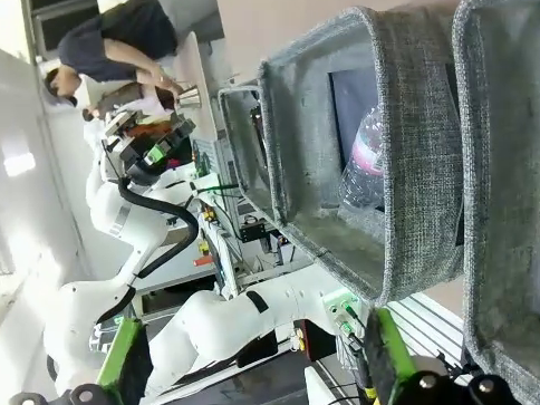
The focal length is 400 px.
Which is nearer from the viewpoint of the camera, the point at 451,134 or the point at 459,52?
the point at 459,52

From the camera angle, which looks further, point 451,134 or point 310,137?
point 310,137

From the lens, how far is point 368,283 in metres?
0.328

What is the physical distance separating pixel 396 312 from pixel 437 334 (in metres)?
0.130

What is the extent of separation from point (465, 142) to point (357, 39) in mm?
208

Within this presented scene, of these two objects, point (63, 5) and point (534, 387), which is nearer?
point (534, 387)

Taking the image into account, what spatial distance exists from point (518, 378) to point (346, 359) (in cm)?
88.0

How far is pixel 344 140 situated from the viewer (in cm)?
50.8

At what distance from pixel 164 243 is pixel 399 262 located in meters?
0.683

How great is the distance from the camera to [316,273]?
0.894m

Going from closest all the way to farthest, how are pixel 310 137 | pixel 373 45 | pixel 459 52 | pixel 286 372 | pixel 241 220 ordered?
pixel 459 52
pixel 373 45
pixel 310 137
pixel 241 220
pixel 286 372

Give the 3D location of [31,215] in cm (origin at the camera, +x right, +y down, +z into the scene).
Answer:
(-242.5, 12.3, 363.6)

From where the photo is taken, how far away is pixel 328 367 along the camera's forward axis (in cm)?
106.8

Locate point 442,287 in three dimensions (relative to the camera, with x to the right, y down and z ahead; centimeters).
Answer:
(18.1, 8.7, 39.1)

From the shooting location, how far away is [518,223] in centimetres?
23.3

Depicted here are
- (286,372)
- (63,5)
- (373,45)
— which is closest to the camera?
(373,45)

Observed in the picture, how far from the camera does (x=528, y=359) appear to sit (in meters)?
0.205

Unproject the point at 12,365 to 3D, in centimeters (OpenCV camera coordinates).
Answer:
(-182.1, 115.8, 230.5)

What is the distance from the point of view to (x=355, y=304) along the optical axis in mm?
883

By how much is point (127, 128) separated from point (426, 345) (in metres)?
0.731

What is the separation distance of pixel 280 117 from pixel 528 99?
345 mm

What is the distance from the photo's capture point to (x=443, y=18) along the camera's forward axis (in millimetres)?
263

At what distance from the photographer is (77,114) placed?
501.7 centimetres
